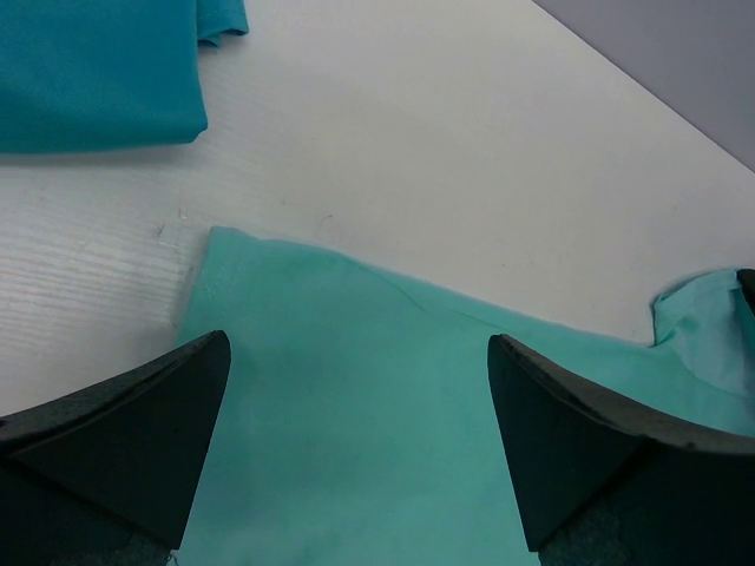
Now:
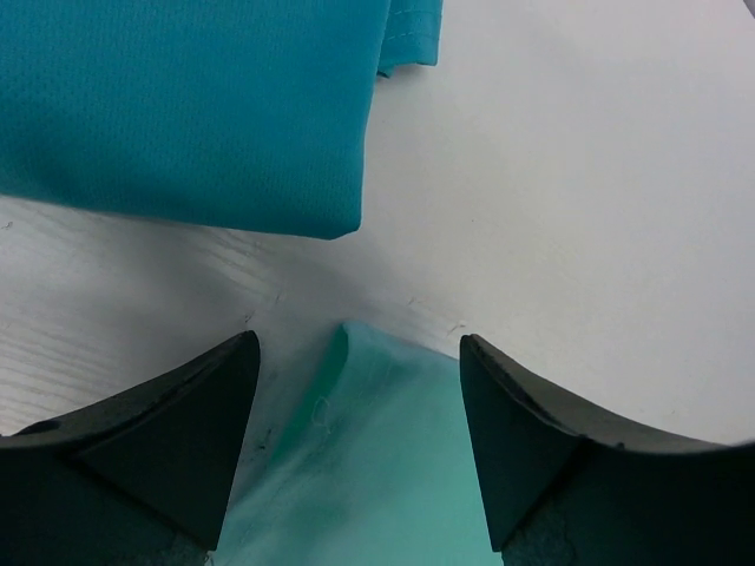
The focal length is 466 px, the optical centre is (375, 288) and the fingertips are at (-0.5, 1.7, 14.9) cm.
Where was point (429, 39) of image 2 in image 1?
[238, 13]
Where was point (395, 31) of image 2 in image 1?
[208, 10]
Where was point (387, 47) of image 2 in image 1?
[205, 22]
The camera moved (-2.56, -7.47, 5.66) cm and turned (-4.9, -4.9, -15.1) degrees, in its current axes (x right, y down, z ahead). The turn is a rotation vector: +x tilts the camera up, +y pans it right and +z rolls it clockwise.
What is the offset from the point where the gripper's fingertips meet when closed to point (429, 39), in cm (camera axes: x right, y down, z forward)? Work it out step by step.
Match in image 1: (238, 13)
Lens distortion: small
Without the rotation = (238, 13) rotated by (4.9, 4.9, 15.1) degrees = (357, -61)
Shift in y = -61 - 39 = -100 px
Pixels from centre = -61 - 288 = -349 px
Depth = (focal length * move down - pixels from centre * move ahead) / shift = (466 * (-7.47) - (-349) * 5.66) / (-100) = (-3481.02 - (-1975.34)) / (-100) = -1505.68 / (-100) = 15.1 cm
Right of the camera = (x - centre x) * depth / focal length = (429 - 375) * 15.1 / 466 = 1.7 cm
Down from the camera = (y - centre y) * depth / focal length = (39 - 288) * 15.1 / 466 = -8.1 cm
Offset = (right, down, depth) - fingertips = (1.7, -8.1, 15.1) - (-0.5, 1.7, 14.9) = (2.2, -9.8, 0.2) cm
Between the fingers? no
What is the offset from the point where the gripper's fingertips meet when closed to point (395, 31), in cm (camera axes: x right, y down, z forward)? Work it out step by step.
Match in image 1: (208, 10)
Lens distortion: small
Without the rotation = (208, 10) rotated by (4.9, 4.9, 15.1) degrees = (328, -71)
Shift in y = -71 - 31 = -102 px
Pixels from centre = -71 - 288 = -359 px
Depth = (focal length * move down - pixels from centre * move ahead) / shift = (466 * (-7.47) - (-359) * 5.66) / (-102) = (-3481.02 - (-2031.94)) / (-102) = -1449.08 / (-102) = 14.2 cm
Right of the camera = (x - centre x) * depth / focal length = (395 - 375) * 14.2 / 466 = 0.6 cm
Down from the camera = (y - centre y) * depth / focal length = (31 - 288) * 14.2 / 466 = -7.8 cm
Offset = (right, down, depth) - fingertips = (0.6, -7.8, 14.2) - (-0.5, 1.7, 14.9) = (1.1, -9.5, -0.7) cm
Between the fingers? no
